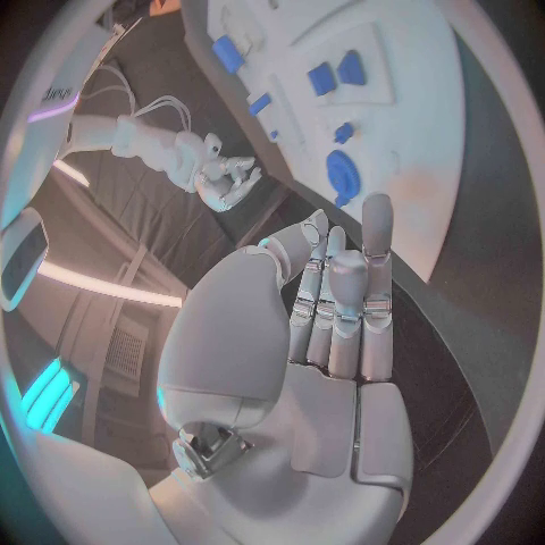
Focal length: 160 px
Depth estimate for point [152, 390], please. approximately 48.1 in
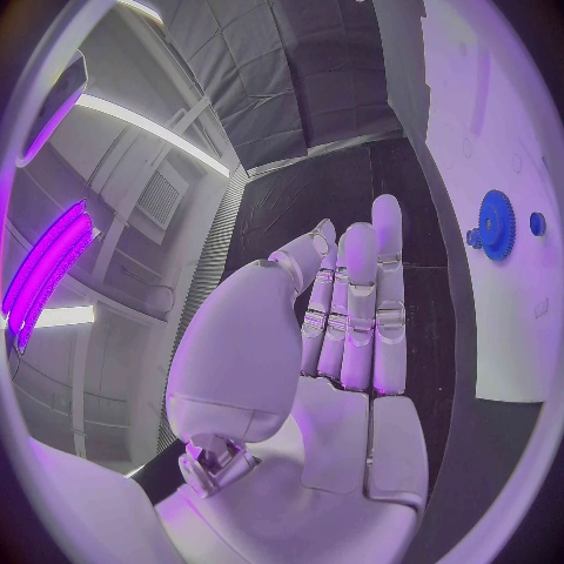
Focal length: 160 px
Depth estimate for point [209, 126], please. approximately 75.6 in
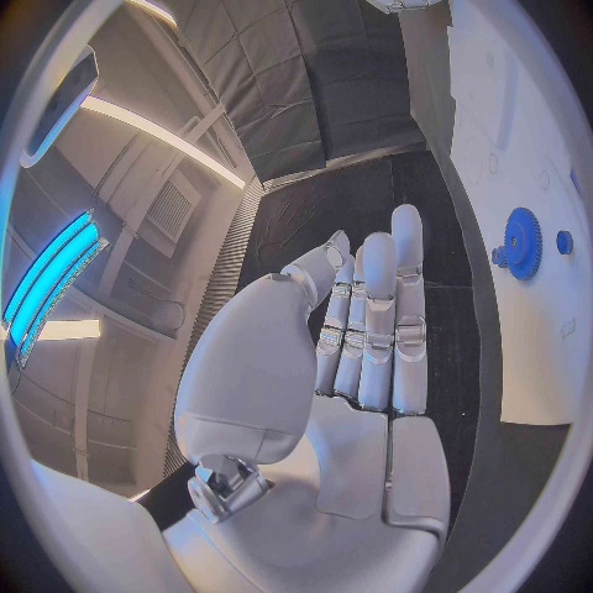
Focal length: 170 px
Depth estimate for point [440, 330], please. approximately 22.7 in
